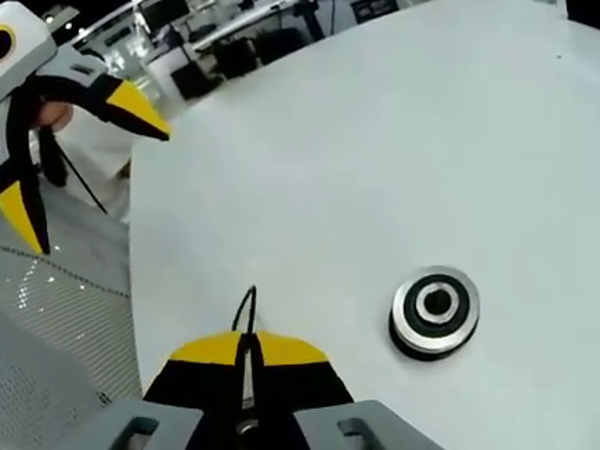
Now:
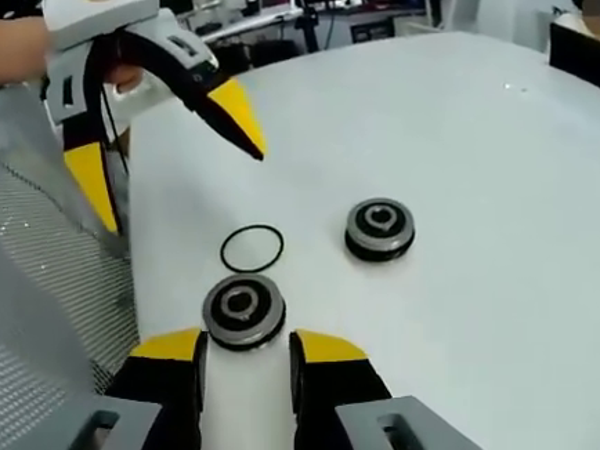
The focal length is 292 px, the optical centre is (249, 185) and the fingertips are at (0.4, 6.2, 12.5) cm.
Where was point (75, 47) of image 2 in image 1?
out of view
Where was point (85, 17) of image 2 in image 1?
out of view
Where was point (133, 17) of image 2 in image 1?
[36, 63]
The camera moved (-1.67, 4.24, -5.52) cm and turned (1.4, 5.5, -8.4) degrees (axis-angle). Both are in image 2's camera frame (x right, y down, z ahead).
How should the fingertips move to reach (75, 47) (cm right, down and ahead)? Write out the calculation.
Match in image 1: out of view, so can't triangulate
Depth ≈ 15.1 cm
Right of the camera ≈ -11.4 cm
Down from the camera ≈ -9.1 cm
From the fingertips = (right, down, depth) - fingertips = (-11.4, -9.1, 15.1) - (0.4, 6.2, 12.5) = (-11.8, -15.3, 2.6) cm
Is that point where the fingertips would close? no
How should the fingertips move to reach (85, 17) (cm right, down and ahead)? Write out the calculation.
Match in image 1: out of view, so can't triangulate
Depth ≈ 13.5 cm
Right of the camera ≈ -10.0 cm
Down from the camera ≈ -10.3 cm
From the fingertips = (right, down, depth) - fingertips = (-10.0, -10.3, 13.5) - (0.4, 6.2, 12.5) = (-10.4, -16.5, 1.0) cm
Is that point where the fingertips would close? no
